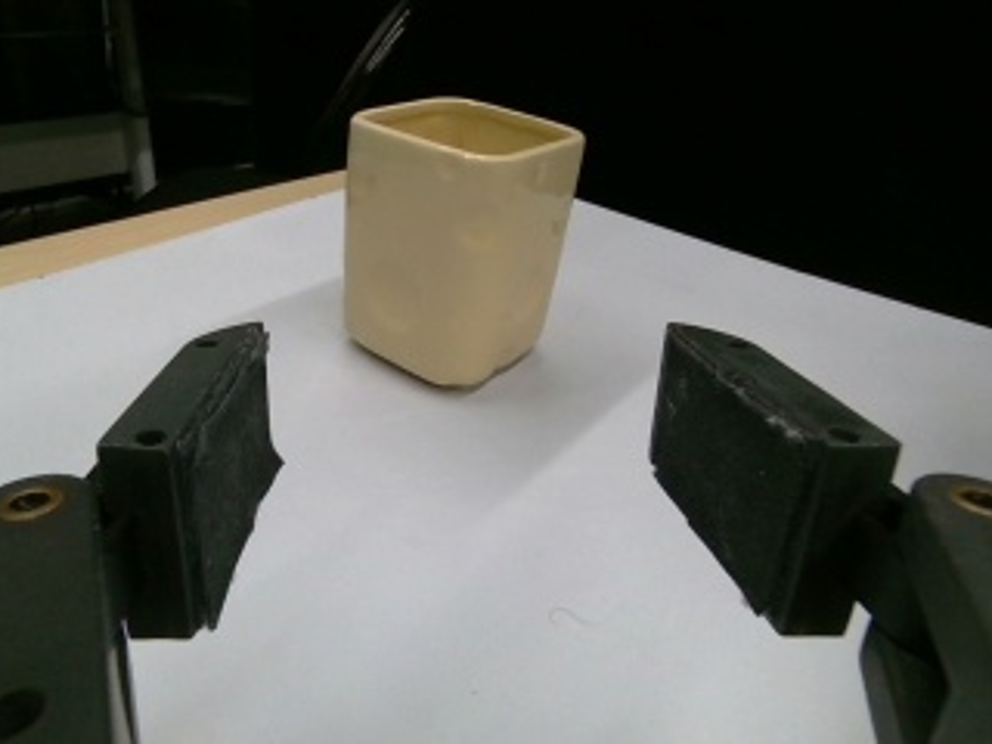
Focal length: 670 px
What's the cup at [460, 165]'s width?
It's about 9.4cm across.
